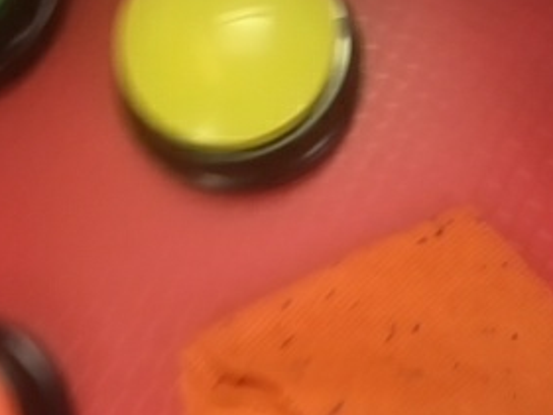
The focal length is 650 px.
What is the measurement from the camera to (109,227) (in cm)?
24.5

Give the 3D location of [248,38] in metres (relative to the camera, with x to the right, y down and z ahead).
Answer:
(-0.009, -0.052, 0.212)

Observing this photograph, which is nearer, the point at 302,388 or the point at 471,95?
the point at 302,388

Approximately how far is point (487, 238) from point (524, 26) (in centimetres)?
8.3

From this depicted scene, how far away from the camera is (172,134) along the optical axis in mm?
215

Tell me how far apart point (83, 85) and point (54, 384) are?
0.367ft

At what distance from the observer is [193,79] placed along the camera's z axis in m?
0.213

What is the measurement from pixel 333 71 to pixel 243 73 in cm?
2.9

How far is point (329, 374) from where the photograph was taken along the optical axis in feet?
0.650

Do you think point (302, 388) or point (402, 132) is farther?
point (402, 132)

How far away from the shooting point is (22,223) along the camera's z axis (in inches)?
9.82

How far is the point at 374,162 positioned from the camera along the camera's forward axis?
24.0cm

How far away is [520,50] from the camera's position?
0.243 m

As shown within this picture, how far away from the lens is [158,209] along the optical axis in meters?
0.245

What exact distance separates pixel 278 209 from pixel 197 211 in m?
0.030

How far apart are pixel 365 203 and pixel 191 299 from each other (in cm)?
7.2

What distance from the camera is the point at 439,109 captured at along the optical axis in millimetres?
242

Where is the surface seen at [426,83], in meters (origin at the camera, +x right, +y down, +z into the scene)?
(0.055, -0.046, 0.244)

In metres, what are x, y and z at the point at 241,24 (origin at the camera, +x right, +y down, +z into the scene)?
(-0.011, -0.056, 0.212)

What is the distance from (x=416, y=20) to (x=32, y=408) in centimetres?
19.4
